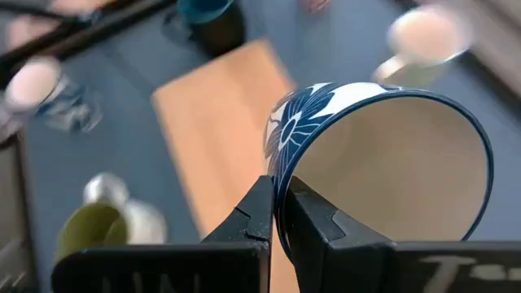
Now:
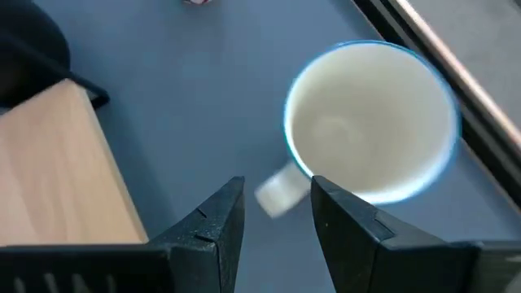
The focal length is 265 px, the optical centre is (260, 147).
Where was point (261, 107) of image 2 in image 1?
[367, 61]
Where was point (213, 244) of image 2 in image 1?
on the gripper
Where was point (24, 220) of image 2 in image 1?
[248, 103]
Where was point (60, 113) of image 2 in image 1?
[264, 54]
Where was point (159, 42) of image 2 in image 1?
[303, 28]
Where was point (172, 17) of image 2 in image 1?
[310, 15]
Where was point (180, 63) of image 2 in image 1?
[316, 39]
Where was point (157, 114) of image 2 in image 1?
[304, 65]
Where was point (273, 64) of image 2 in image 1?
[373, 39]
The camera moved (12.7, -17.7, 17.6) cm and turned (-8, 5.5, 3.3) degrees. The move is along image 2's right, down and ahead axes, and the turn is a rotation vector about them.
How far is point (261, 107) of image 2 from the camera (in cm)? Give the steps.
Same point in image 1: (367, 61)
Lens distortion: small
Without the rotation = (367, 61) rotated by (8, -5.5, -3.3) degrees = (337, 16)
Shift in y = 16 - 107 = -91 px
Pixels from centre = 16 - 147 = -131 px
Depth = (focal length × move down - pixels from centre × move ahead) / shift = (265 × (-17.7) - (-131) × 17.6) / (-91) = (-4690.5 - (-2305.6)) / (-91) = -2384.9 / (-91) = 26.2 cm
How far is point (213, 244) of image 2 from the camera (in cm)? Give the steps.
Same point in image 1: it moves with the camera, so can't triangulate
Depth by eye ≈ 5.8 cm
